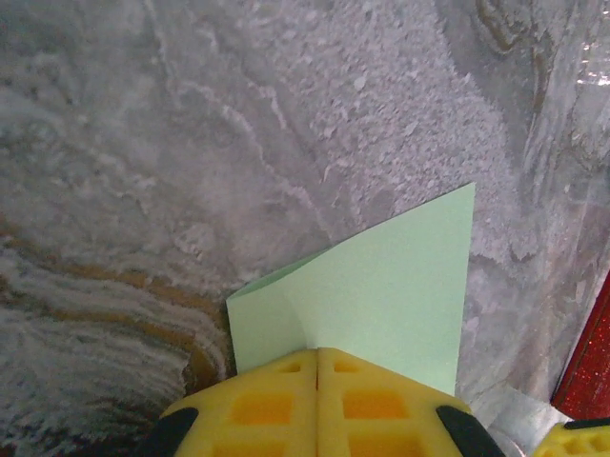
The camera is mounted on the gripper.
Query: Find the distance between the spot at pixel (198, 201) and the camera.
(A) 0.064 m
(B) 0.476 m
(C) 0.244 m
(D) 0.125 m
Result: A
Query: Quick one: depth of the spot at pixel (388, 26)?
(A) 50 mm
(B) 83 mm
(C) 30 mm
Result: B
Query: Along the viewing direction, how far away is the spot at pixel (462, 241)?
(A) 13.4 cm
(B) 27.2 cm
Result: A
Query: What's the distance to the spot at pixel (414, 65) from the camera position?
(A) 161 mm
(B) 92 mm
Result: B
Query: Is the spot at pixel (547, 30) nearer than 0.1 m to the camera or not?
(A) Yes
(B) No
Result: B
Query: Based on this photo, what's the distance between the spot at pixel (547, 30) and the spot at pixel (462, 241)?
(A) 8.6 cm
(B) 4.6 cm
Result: A
